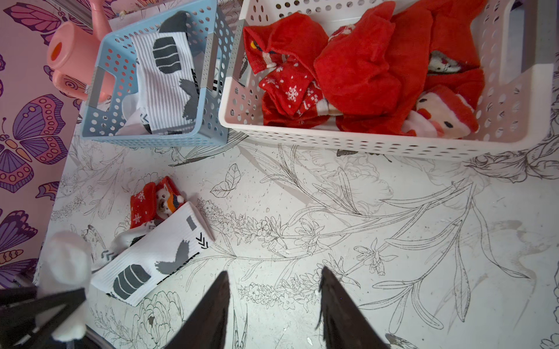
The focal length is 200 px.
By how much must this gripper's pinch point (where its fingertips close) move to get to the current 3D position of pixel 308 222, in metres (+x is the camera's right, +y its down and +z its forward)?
(0.047, 0.016, 0.178)

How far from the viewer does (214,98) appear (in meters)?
0.291

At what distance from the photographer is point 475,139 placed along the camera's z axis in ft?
0.659

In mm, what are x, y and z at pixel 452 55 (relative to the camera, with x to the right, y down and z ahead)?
(189, -113, 207)

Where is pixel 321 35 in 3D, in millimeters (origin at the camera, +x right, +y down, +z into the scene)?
(63, -169, 263)

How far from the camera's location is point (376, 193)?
0.248 meters

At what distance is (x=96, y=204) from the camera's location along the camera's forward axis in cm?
45.8

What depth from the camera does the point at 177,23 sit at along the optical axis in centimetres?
32.2

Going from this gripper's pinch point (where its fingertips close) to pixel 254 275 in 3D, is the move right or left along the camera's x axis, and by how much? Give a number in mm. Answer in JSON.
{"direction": "left", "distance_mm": 29}

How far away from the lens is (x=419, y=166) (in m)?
0.236

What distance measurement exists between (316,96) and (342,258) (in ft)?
0.646

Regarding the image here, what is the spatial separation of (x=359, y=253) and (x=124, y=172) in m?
0.490

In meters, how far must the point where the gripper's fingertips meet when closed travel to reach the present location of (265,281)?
0.212

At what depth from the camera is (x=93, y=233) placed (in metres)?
0.445

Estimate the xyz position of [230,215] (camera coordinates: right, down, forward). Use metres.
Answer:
(-0.072, 0.068, 0.322)

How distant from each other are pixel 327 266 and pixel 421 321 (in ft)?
0.350

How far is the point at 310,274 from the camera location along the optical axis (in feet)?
0.858

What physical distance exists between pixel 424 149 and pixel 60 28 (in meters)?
0.665

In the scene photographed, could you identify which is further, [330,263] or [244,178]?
[244,178]

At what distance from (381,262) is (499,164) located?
6.24 inches

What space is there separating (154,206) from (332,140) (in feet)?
1.056

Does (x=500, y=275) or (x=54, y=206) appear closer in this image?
(x=500, y=275)

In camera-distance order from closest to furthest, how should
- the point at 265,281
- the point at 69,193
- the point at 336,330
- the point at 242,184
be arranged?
the point at 336,330
the point at 265,281
the point at 242,184
the point at 69,193

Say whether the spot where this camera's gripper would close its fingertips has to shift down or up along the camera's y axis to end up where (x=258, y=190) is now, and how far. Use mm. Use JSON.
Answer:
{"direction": "up", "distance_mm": 23}

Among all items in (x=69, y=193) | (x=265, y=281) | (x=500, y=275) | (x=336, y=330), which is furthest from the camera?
(x=69, y=193)

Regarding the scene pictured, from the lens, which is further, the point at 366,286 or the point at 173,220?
the point at 173,220

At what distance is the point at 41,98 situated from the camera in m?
0.547
